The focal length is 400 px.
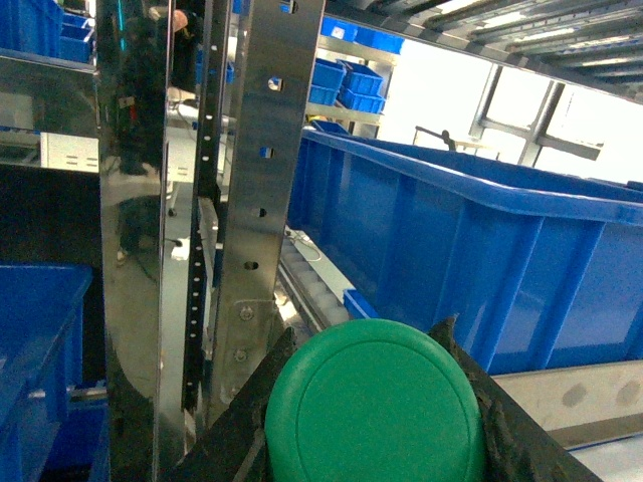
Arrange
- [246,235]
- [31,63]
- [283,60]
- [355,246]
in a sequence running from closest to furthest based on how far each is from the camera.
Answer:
[31,63]
[283,60]
[246,235]
[355,246]

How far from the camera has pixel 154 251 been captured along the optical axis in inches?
10.76

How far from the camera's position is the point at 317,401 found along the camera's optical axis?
6.7cm

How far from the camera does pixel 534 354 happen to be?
0.342 meters

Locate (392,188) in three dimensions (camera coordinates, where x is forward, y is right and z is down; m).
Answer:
(0.389, 0.064, -0.061)

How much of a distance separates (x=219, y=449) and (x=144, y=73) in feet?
0.706

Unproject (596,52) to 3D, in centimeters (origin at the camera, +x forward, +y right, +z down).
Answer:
(95.0, 65.0, -47.8)

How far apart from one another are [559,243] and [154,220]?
29.2 centimetres

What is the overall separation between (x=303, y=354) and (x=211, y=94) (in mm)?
830

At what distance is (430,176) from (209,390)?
10.72 inches

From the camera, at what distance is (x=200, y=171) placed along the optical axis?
0.845 metres

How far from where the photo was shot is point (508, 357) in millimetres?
329

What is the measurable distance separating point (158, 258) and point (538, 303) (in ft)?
0.958

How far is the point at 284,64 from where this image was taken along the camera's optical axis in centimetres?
26.2

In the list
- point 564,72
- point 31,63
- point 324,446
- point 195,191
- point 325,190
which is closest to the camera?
point 324,446

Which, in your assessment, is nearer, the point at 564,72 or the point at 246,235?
the point at 246,235

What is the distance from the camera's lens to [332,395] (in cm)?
6.8

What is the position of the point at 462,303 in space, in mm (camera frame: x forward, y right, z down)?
(301, 103, 40)

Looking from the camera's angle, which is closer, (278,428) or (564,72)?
(278,428)

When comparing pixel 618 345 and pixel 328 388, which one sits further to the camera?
pixel 618 345

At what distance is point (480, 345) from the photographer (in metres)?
0.307

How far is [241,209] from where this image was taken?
30.2cm

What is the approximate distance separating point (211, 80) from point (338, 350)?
83.0 centimetres
